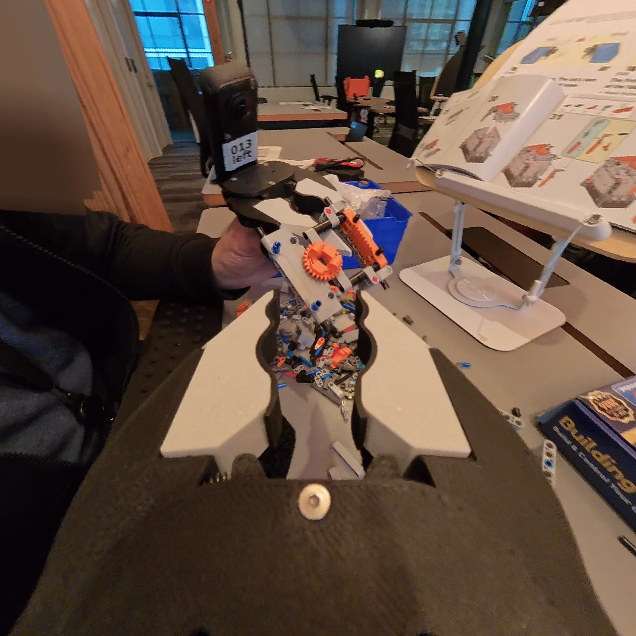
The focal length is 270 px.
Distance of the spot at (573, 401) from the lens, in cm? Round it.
25 cm from the camera.
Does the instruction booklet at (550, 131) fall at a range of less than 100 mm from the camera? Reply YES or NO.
NO.
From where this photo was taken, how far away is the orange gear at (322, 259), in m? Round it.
Looks like 0.19 m.
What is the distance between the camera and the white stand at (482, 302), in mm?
433 mm, roughly.
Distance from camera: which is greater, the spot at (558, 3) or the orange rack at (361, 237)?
That would be the spot at (558, 3).
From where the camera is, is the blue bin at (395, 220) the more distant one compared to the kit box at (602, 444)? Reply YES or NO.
YES.
